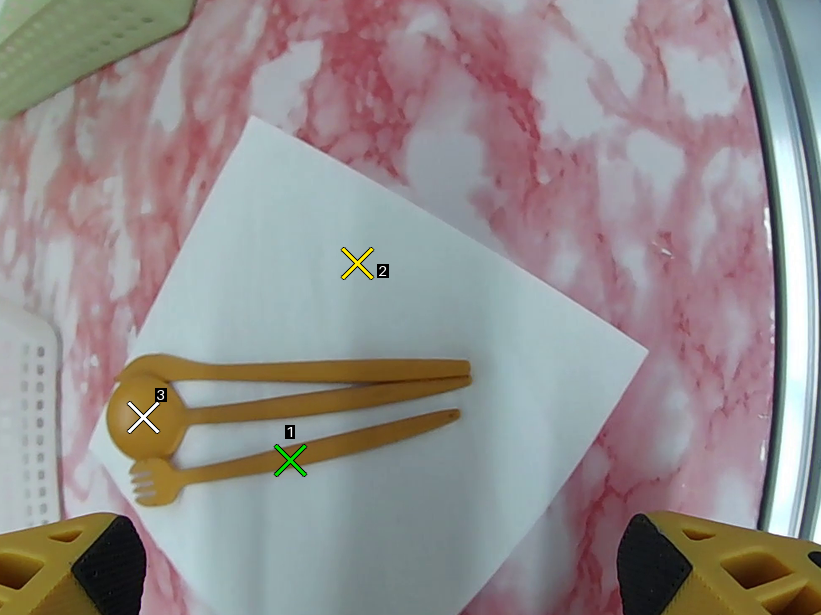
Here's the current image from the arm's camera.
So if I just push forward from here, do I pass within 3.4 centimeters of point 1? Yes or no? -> no
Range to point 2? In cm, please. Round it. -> Around 22 centimeters.
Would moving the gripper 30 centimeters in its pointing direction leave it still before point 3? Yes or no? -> no
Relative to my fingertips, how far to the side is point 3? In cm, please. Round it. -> Around 10 centimeters to the left.
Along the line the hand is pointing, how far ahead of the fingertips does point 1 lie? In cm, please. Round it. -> 10 centimeters along the approach axis.
